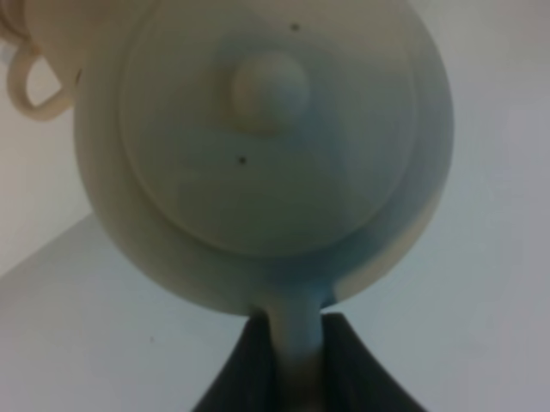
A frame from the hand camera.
Query: Depth estimate for point (400, 332), please. Roughly is fine.
Result: 45 centimeters
Query: From the camera, how far is point (484, 174)? Roughly is fine.
Result: 43 centimeters
Query: What depth does the camera see point (76, 219) at? Roughly is fine.
Result: 42 centimeters
